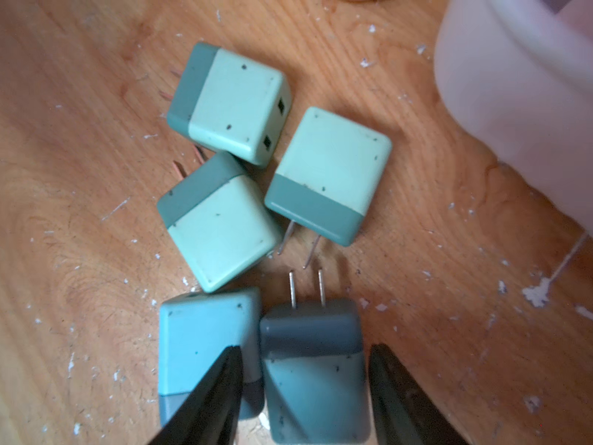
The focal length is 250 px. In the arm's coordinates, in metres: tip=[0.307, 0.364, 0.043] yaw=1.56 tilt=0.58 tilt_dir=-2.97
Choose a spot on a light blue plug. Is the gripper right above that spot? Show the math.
Light blue plug: at (312, 385)
Spot straight below the gripper: (307, 359)
Error right in the picture ~ 0.003 m
Error up in the picture ~ -0.007 m
Picture right, in the arm's axes = (cos(yaw), sin(yaw)) = (cos(1.56), sin(1.56)) = (0.011, 1.000)
Picture up, in the arm's axes = (-sin(yaw), cos(yaw)) = (-1.000, 0.011)
Move = error right * picture right + error up * picture up = 0.003 * (0.011, 1.000) + (-0.007) * (-1.000, 0.011) = (0.007, 0.003) m
Goal = tip + move = (0.307, 0.364) + (0.007, 0.003) = (0.314, 0.367) m
Length of the move = sqrt(0.007**2 + 0.003**2) = 0.008 m
Lined up (within 0.02 m)? 0.008 < 0.02, so yes
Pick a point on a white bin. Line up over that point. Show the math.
White bin: at (535, 115)
Spot straight below the gripper: (307, 359)
Error right in the picture ~ 0.072 m
Error up in the picture ~ 0.077 m
Picture right, in the arm's axes = (cos(yaw), sin(yaw)) = (cos(1.56), sin(1.56)) = (0.011, 1.000)
Picture up, in the arm's axes = (-sin(yaw), cos(yaw)) = (-1.000, 0.011)
Move = error right * picture right + error up * picture up = 0.072 * (0.011, 1.000) + 0.077 * (-1.000, 0.011) = (-0.076, 0.073) m
Goal = tip + move = (0.307, 0.364) + (-0.076, 0.073) = (0.231, 0.437) m
Length of the move = sqrt((-0.076)**2 + 0.073**2) = 0.105 m
Already lined up (within 0.02 m)? 0.105 >= 0.02, so no
